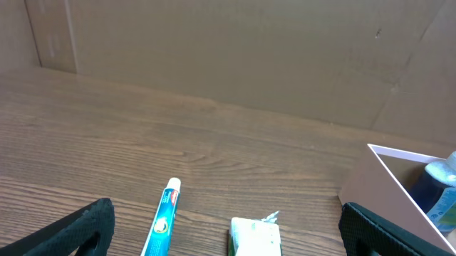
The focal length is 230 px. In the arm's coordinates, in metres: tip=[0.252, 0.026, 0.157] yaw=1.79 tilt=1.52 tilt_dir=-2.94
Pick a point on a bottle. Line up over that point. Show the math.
Bottle: pixel (432, 191)
Spot straight below the gripper: below the image
Gap right in the image ≈ 0.292 m
Gap up in the image ≈ 0.154 m
Image right, in the arm's axes = (cos(yaw), sin(yaw)) = (cos(1.79), sin(1.79)) = (-0.217, 0.976)
Image up, in the arm's axes = (-sin(yaw), cos(yaw)) = (-0.976, -0.217)
Move = gap right · image right + gap up · image up = 0.292 · (-0.217, 0.976) + 0.154 · (-0.976, -0.217) = (-0.214, 0.252) m
New position = tip + move = (0.252, 0.026) + (-0.214, 0.252) = (0.038, 0.278) m
Length of the move = √((-0.214)² + 0.252²) = 0.331 m
Lined up to begin with (within 0.02 m)? 0.331 ≥ 0.02, so no
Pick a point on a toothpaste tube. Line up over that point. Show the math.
Toothpaste tube: pixel (160, 222)
Spot straight below the gripper: below the image
Gap right in the image ≈ -0.046 m
Gap up in the image ≈ 0.105 m
Image right, in the arm's axes = (cos(yaw), sin(yaw)) = (cos(1.79), sin(1.79)) = (-0.217, 0.976)
Image up, in the arm's axes = (-sin(yaw), cos(yaw)) = (-0.976, -0.217)
Move = gap right · image right + gap up · image up = -0.046 · (-0.217, 0.976) + 0.105 · (-0.976, -0.217) = (-0.092, -0.068) m
New position = tip + move = (0.252, 0.026) + (-0.092, -0.068) = (0.160, -0.042) m
Length of the move = √((-0.092)² + (-0.068)²) = 0.114 m
Lined up to begin with (within 0.02 m)? 0.114 ≥ 0.02, so no
